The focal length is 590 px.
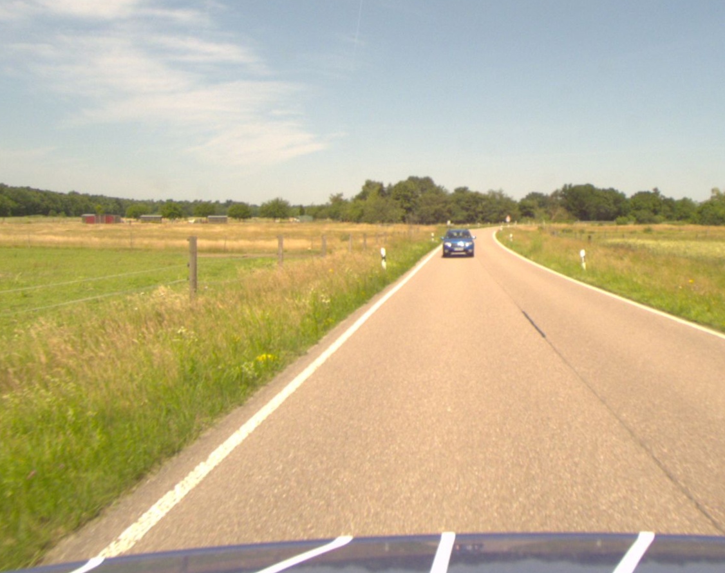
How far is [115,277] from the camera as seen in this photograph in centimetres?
2052

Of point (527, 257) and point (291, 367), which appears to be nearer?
point (291, 367)

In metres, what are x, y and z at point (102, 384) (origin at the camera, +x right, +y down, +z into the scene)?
(-2.57, 0.98, 6.58)

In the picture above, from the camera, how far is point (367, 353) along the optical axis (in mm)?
8324

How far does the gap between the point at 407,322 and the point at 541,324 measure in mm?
2413

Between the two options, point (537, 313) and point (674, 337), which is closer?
point (674, 337)

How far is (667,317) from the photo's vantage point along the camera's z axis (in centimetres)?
1097

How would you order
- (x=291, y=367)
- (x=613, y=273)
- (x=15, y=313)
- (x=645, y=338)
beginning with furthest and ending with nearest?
(x=613, y=273), (x=15, y=313), (x=645, y=338), (x=291, y=367)

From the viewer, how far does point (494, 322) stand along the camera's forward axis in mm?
10472

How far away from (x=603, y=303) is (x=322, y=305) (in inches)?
276

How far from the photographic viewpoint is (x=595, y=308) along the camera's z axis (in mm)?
12556

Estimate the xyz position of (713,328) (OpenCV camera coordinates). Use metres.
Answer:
(5.86, 0.71, 9.06)

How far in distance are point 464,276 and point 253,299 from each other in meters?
11.1

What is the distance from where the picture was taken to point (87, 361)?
22.9 feet

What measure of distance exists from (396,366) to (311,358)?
53.1 inches

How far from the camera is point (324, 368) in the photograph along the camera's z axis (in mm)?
7596

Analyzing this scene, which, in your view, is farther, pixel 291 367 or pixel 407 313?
pixel 407 313

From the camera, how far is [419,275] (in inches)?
856

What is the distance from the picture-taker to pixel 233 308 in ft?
35.6

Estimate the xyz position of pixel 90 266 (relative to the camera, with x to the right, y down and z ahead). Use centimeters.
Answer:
(-1009, -83, 2428)

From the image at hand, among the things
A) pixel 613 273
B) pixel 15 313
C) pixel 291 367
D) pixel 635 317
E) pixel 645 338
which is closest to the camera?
pixel 291 367

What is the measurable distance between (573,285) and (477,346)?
35.5 feet

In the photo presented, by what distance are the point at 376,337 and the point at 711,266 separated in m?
17.9
